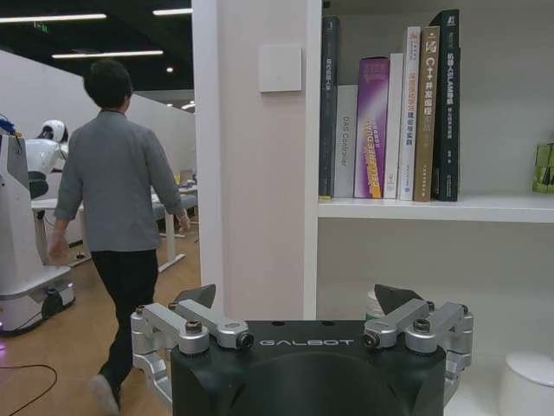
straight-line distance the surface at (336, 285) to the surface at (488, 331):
32.2 centimetres
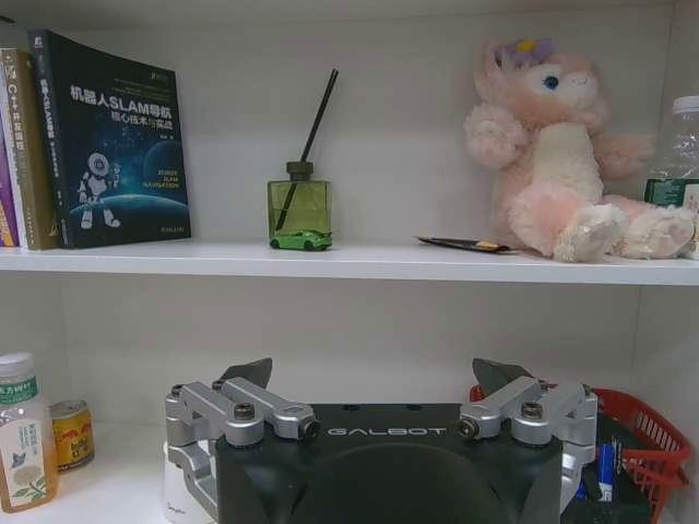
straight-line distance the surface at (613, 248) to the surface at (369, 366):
39.5 centimetres
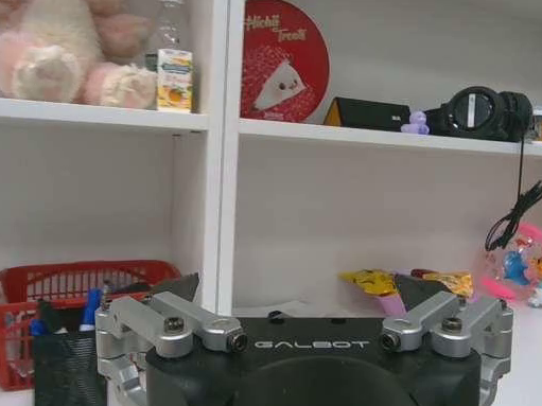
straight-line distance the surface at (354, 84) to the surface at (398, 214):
29.8 centimetres
